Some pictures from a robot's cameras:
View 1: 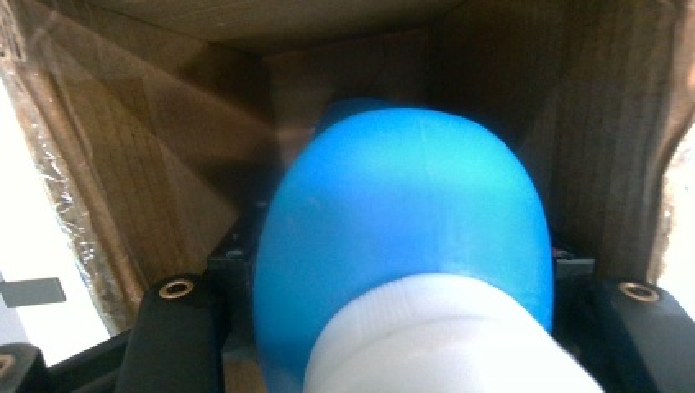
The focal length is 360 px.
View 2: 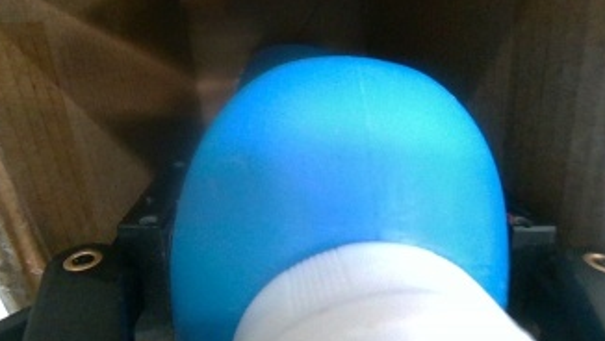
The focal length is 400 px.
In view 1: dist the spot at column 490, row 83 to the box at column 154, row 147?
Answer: Around 103 millimeters, point to point.
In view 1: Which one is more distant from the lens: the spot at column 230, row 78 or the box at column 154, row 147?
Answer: The spot at column 230, row 78, by depth.
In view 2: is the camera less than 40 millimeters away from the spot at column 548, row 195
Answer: no
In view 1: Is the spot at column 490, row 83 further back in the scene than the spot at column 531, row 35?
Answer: yes
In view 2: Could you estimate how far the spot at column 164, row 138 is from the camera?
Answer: About 146 millimeters from the camera.
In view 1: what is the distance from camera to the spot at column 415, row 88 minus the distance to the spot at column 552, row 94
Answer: It's 121 millimeters deeper.
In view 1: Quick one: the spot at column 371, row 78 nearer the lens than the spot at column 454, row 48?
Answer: no
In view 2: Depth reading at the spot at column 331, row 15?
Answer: 203 millimeters.
